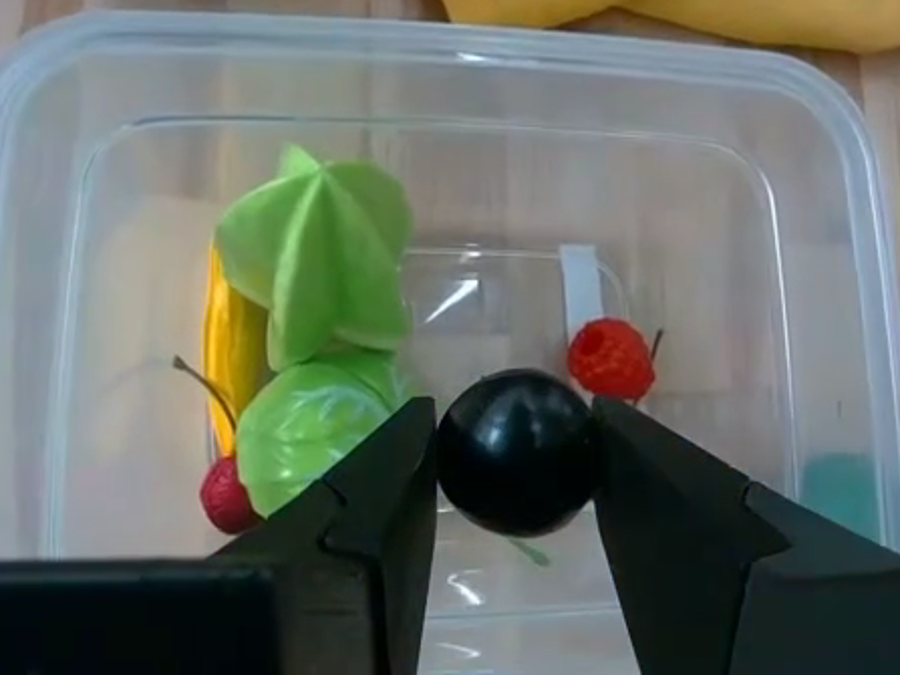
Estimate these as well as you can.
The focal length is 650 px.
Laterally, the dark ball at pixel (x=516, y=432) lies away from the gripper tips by 3 mm left.
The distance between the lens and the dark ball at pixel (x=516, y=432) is 94 mm.
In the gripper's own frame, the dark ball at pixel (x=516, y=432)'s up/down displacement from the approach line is 8 mm up.
